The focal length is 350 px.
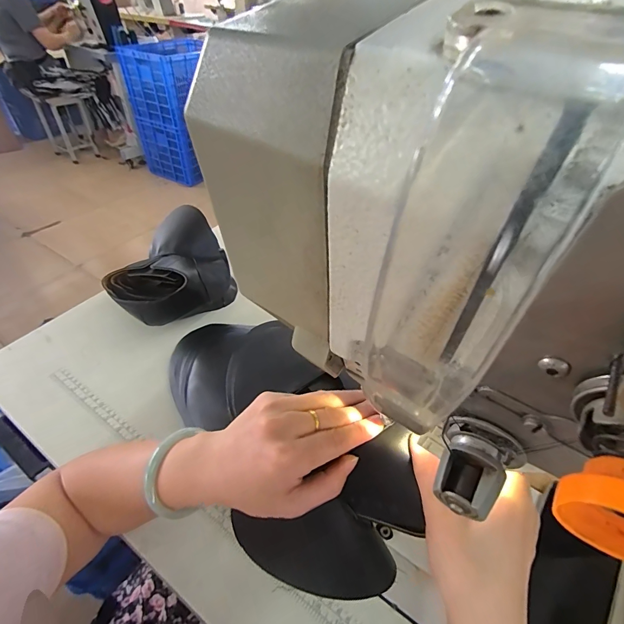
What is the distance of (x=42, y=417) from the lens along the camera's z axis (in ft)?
1.529

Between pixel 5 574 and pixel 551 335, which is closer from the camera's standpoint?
pixel 551 335

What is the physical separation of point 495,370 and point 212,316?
54.7 cm

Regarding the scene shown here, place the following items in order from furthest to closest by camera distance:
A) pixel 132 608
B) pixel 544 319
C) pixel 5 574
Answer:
pixel 132 608
pixel 5 574
pixel 544 319

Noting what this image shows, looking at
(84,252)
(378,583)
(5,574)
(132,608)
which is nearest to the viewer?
(5,574)

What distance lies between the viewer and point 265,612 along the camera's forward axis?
0.334 m

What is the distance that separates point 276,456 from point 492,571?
140mm

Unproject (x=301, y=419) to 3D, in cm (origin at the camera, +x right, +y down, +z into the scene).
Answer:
(-0.7, 7.5, 24.6)

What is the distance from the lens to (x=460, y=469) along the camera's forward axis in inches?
5.00

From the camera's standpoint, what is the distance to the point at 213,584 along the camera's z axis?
13.81 inches

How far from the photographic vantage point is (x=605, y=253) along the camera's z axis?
6.8cm

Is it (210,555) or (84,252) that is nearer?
(210,555)

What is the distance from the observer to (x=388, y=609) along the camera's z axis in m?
0.341

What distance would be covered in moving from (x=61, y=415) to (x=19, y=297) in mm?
1766

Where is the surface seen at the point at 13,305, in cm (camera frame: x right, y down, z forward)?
(-149.6, -3.4, 176.7)

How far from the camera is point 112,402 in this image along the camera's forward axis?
477 millimetres

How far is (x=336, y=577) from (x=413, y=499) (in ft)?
0.389

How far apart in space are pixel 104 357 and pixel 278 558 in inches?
15.19

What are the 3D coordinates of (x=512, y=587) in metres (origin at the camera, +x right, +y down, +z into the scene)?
(0.114, 0.156, 0.200)

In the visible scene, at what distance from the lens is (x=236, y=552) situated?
36.9cm

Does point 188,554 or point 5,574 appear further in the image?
point 188,554

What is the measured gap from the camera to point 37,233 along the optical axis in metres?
2.122

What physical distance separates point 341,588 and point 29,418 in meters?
0.441
